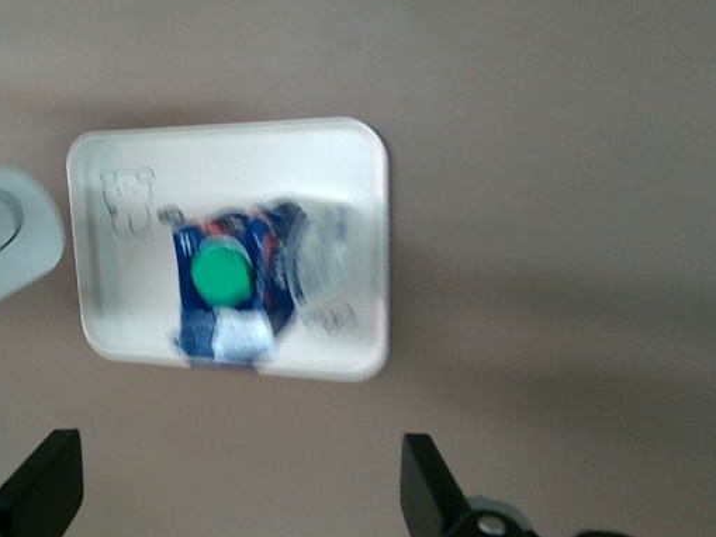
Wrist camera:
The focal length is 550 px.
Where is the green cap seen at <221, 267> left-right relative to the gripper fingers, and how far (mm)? Left 21 millimetres
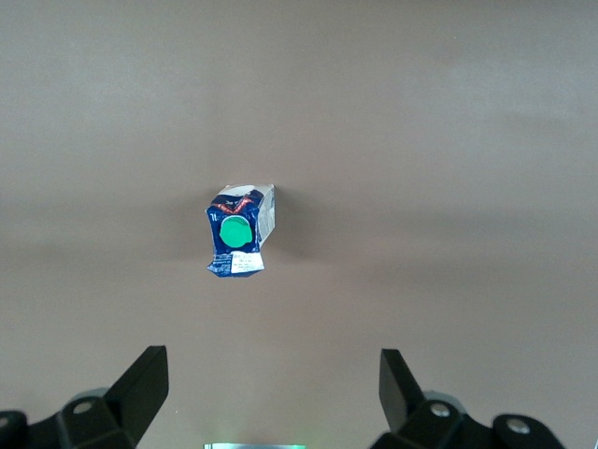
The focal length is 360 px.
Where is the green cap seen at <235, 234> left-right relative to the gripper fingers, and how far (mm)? Left 56 millimetres
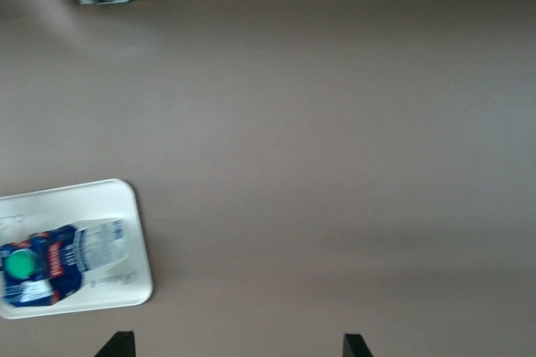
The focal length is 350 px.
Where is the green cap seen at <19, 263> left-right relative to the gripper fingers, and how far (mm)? Left 280 millimetres
